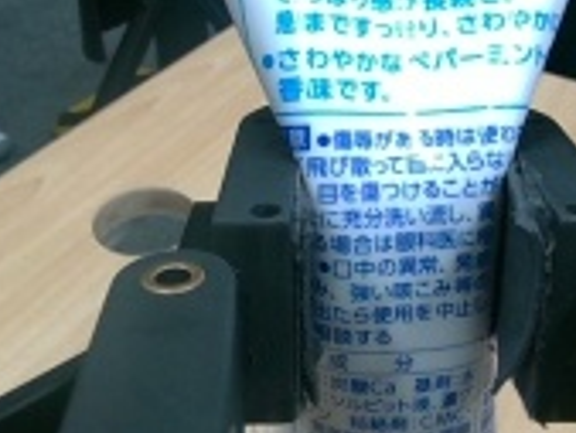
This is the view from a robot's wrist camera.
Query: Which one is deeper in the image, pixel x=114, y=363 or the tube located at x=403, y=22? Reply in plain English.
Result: Farther: the tube located at x=403, y=22
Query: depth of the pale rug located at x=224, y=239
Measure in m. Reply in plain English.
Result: I can't find the pale rug in this picture.
